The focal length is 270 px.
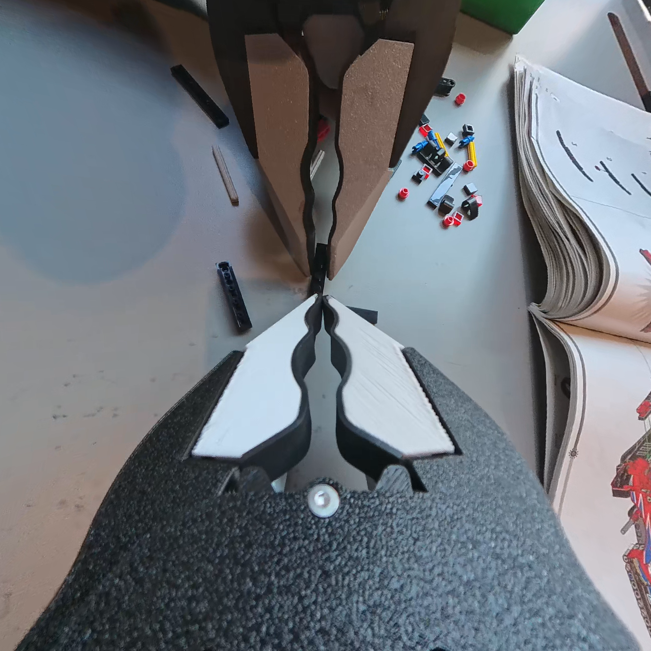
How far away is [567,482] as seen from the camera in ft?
0.526

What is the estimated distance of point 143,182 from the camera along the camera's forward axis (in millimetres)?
158

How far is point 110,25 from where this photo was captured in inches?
6.94

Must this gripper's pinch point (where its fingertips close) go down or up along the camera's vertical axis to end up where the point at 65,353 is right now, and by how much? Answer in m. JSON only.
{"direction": "down", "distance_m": 0.027}

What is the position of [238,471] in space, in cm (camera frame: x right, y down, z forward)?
(-1.9, 3.3, 6.1)

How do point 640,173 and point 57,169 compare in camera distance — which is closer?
point 57,169

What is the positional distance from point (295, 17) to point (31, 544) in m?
0.231

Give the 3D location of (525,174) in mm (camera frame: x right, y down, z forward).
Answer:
(160, -121, 218)

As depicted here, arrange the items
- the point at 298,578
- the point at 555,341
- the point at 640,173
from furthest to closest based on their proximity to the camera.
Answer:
the point at 640,173, the point at 555,341, the point at 298,578

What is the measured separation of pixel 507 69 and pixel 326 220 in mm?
261

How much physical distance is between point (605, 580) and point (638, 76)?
1.646 feet

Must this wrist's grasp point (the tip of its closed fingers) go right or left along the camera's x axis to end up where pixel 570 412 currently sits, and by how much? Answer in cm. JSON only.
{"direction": "right", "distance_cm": 14.4}

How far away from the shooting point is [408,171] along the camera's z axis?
0.205 metres

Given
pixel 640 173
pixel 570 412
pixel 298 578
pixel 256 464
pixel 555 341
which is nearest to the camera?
pixel 298 578

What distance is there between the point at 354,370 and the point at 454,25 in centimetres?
12.6

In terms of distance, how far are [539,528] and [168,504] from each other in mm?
72

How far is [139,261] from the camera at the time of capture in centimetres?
14.7

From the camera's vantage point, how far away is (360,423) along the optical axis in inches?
2.79

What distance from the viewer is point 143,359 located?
13.7cm

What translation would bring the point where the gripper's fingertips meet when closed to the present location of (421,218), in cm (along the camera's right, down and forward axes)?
(7.0, -6.3, 4.4)

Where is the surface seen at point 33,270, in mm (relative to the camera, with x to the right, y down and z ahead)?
(-144, -27, 135)

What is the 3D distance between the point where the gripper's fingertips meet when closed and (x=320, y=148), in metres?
0.117

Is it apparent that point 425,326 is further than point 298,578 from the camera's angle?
Yes

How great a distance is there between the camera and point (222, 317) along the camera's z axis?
0.150 meters

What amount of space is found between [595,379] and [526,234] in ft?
0.386

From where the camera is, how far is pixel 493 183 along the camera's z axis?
22.1cm

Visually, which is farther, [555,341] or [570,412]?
[555,341]
